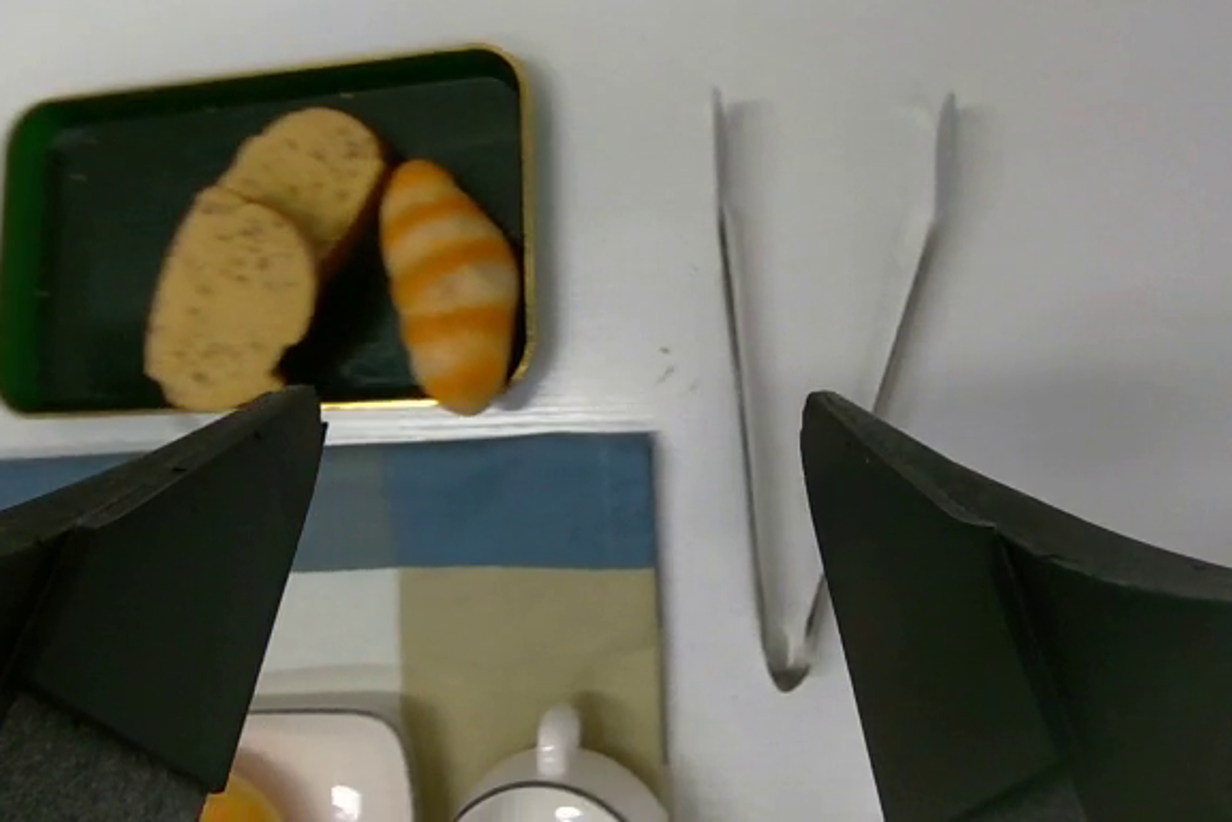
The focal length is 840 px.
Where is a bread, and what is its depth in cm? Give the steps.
Location: (240, 277)
Endpoints: (189, 408), (269, 209)
Size in pixels = √((269 - 189)² + (408 - 209)²) = 214 px
Actual size ≈ 10.8 cm
Distance = focal length · actual size / size in pixels = 840 · 10.8 / 214 = 42.4 cm
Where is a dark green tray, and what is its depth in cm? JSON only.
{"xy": [108, 170], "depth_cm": 48.3}
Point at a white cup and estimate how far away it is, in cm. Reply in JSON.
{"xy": [559, 780], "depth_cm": 34.7}
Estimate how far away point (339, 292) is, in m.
0.440
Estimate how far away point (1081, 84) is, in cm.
39.0
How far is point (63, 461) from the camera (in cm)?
46.0
